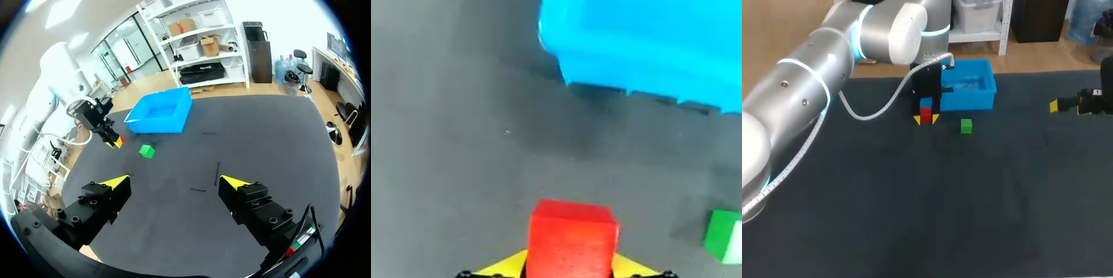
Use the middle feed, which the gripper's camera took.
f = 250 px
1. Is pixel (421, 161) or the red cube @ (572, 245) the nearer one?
the red cube @ (572, 245)
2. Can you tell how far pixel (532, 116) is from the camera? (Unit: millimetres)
151 millimeters
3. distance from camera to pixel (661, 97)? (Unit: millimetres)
143 millimeters
